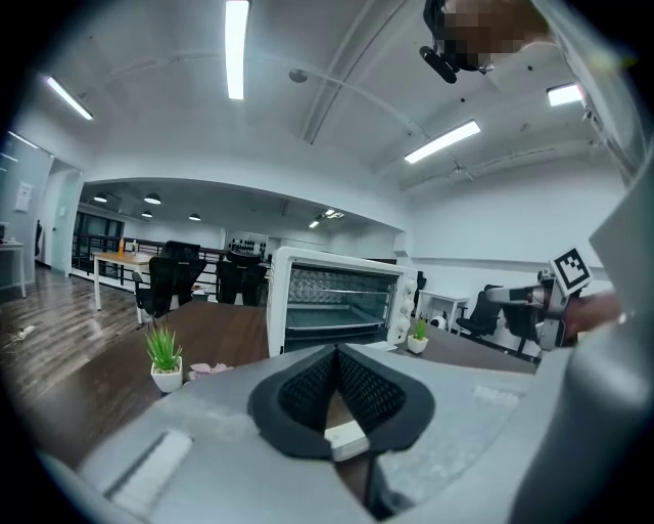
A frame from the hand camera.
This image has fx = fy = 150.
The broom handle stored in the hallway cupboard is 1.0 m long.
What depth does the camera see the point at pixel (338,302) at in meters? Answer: From where the picture was taken, the point at pixel (338,302) is about 0.62 meters away.
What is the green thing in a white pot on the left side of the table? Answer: A small potted plant
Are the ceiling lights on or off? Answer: On
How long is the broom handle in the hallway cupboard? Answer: 1.0 m
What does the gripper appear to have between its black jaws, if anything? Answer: A white object, seen between the jaws
